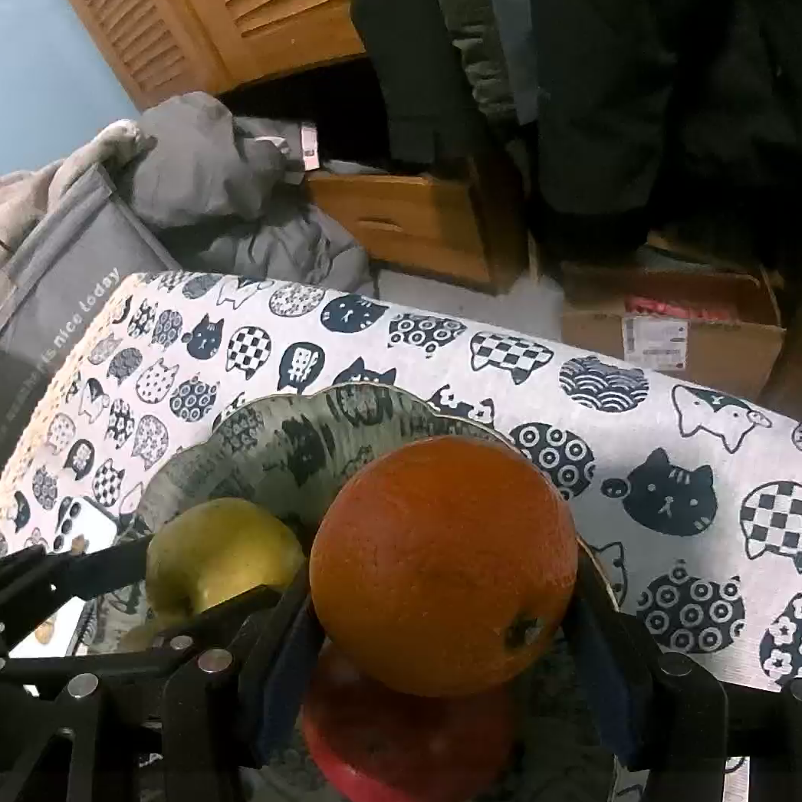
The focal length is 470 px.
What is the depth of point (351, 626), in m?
0.089
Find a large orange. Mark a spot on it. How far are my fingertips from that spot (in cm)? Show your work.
Where the fingertips would meet: at (448, 583), depth ≈ 12.9 cm
Large orange: at (445, 550), depth ≈ 8.6 cm
Ahead = object depth − fingertip depth = 8.6 − 12.9 = -4.3 cm
Right of the fingertips ≈ -0.1 cm
Down from the fingertips ≈ -1.9 cm
Straight-line distance = √(ahead² + right² + down²) = √((-4.3)² + (-0.1)² + (-1.9)²) = 4.7 cm
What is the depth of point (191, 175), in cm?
49.8
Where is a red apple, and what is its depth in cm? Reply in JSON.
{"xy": [398, 754], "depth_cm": 11.8}
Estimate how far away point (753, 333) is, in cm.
43.2
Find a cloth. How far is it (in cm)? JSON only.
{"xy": [701, 497], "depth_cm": 17.0}
